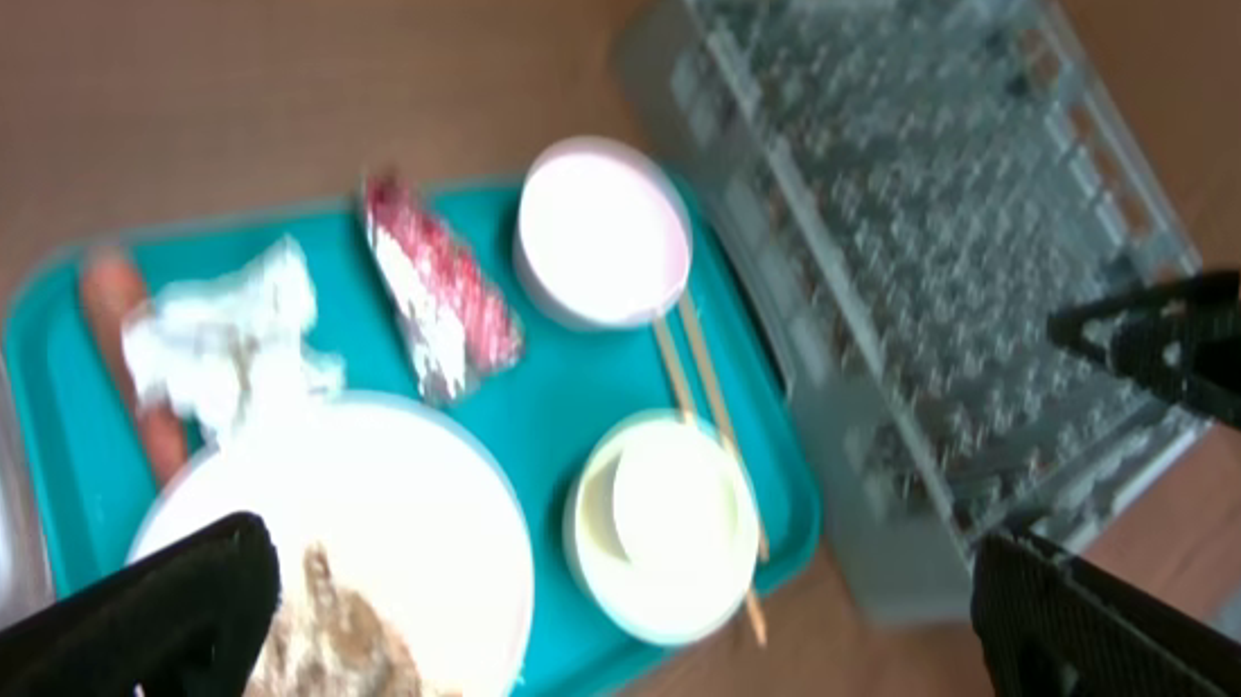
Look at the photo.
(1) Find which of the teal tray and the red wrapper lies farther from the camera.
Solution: The teal tray.
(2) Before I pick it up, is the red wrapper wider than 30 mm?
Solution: Yes.
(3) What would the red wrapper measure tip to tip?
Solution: About 111 mm.
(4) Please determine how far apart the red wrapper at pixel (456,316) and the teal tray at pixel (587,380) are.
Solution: About 103 mm.
